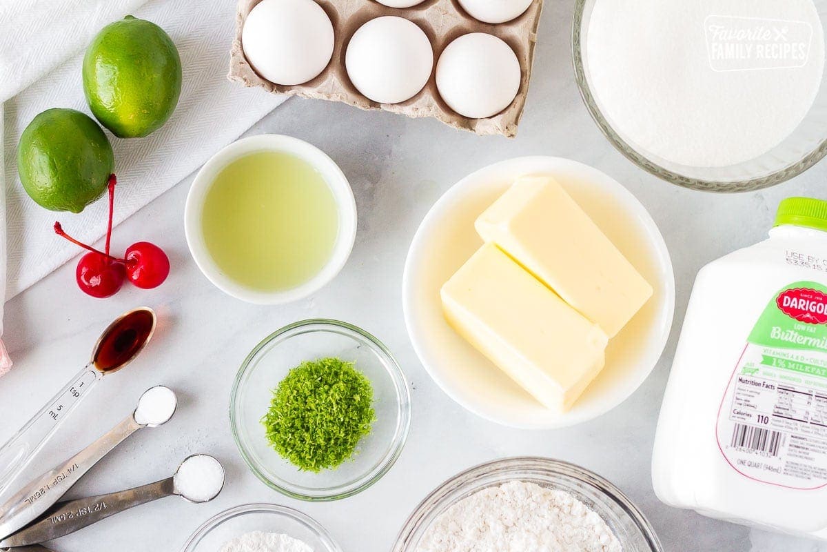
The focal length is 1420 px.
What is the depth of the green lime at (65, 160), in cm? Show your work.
Edge pixels: (64, 108), (64, 212)
True size ≈ 5.3 cm
Size in pixels = 212 - 108 = 104 px
Depth = focal length × true size / size in pixels = 1420 × 5.3 / 104 = 72.4 cm
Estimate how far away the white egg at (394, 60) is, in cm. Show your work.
Edge pixels: (389, 15), (389, 104)
True size ≈ 4.4 cm
Size in pixels = 104 - 15 = 89 px
Depth = focal length × true size / size in pixels = 1420 × 4.4 / 89 = 70.2 cm
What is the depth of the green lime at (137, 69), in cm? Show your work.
Edge pixels: (131, 15), (131, 138)
True size ≈ 6.1 cm
Size in pixels = 138 - 15 = 123 px
Depth = focal length × true size / size in pixels = 1420 × 6.1 / 123 = 70.4 cm
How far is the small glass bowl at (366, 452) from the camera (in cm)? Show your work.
Edge pixels: (228, 409), (411, 409)
True size ≈ 9.9 cm
Size in pixels = 411 - 228 = 183 px
Depth = focal length × true size / size in pixels = 1420 × 9.9 / 183 = 76.8 cm
